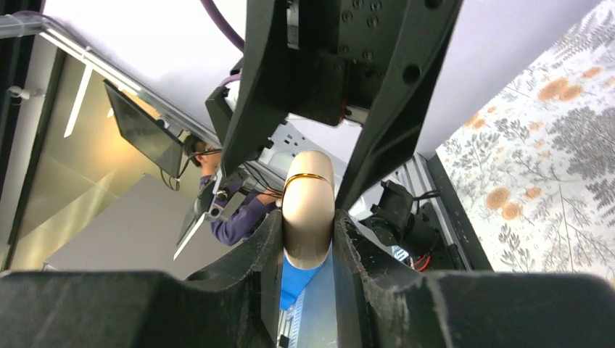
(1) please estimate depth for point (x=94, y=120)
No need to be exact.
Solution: It's 273 centimetres away.
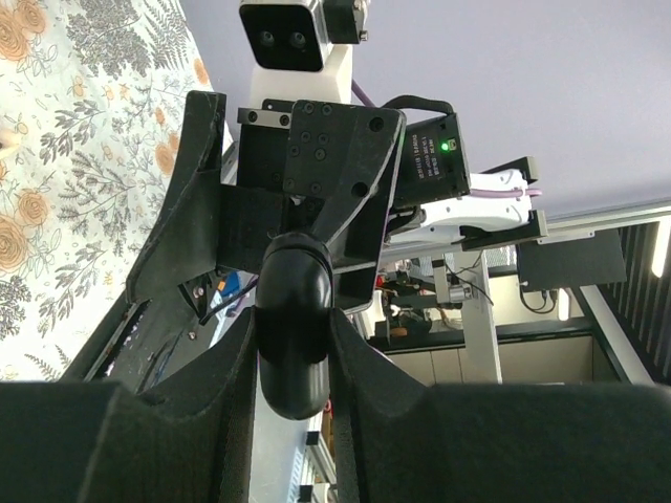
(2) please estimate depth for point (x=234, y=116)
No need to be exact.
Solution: It's 80 centimetres away.
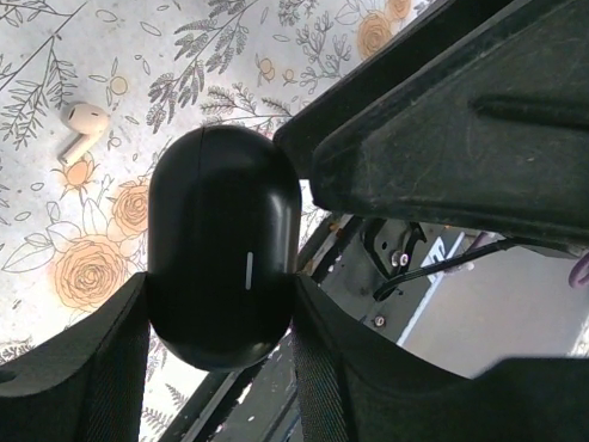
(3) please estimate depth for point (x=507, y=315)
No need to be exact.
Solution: It's 61 centimetres away.
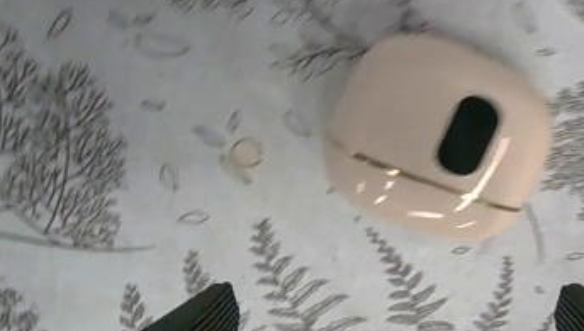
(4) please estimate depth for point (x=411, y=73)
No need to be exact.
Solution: It's 16 centimetres away.
